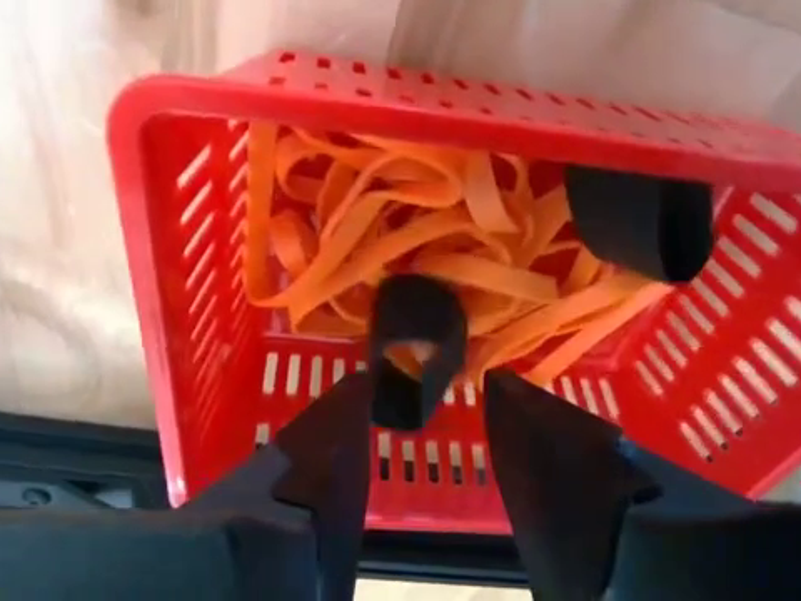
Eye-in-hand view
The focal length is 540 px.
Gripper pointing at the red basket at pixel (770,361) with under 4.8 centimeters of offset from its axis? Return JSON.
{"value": false}
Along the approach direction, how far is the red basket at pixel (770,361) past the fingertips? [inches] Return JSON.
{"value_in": 1.0}
